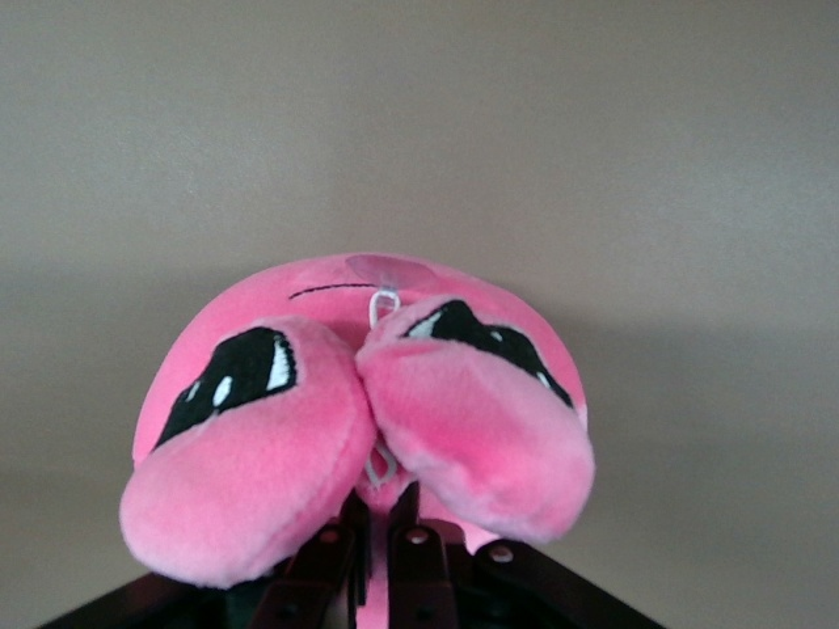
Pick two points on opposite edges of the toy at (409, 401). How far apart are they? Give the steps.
Physical size ≈ 19.6 cm
Edge pixels: (136, 441), (577, 378)
Size in pixels = sqrt((577 - 136)^2 + (441 - 378)^2) = 445 px
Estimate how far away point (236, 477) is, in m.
0.098
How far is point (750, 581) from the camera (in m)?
0.290
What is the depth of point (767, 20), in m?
0.252
